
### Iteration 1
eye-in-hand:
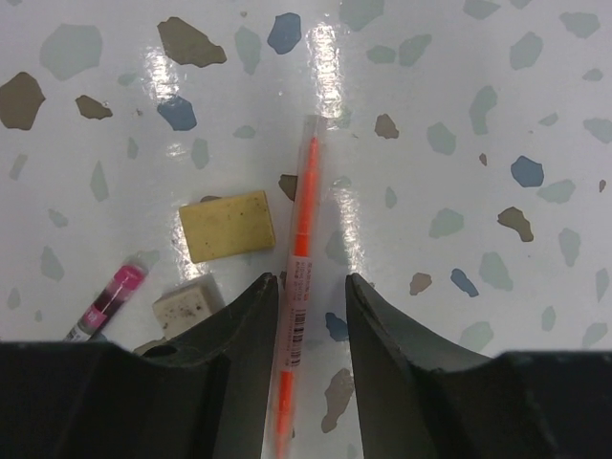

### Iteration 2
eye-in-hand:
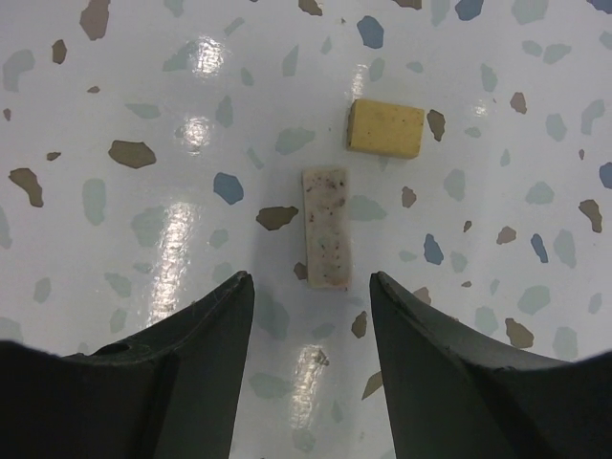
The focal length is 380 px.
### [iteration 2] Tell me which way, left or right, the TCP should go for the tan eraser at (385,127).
right

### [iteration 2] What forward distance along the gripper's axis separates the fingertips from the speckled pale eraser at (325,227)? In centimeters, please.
2.9 centimetres

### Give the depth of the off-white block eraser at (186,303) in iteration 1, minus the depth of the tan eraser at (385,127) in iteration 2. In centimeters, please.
-2.4 centimetres

